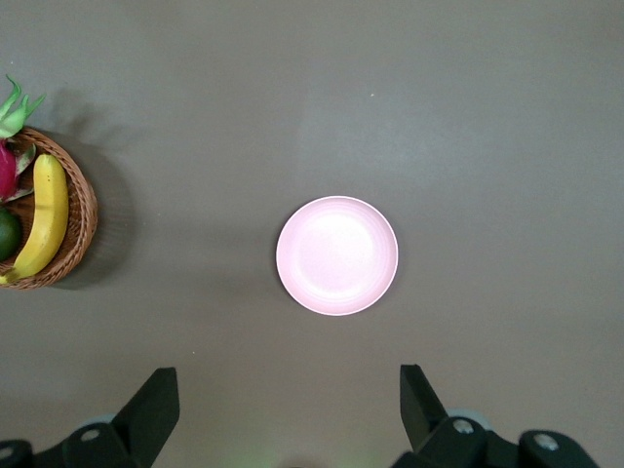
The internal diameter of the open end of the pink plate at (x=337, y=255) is 18 centimetres.
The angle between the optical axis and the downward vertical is 8 deg.
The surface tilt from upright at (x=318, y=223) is 86 deg.
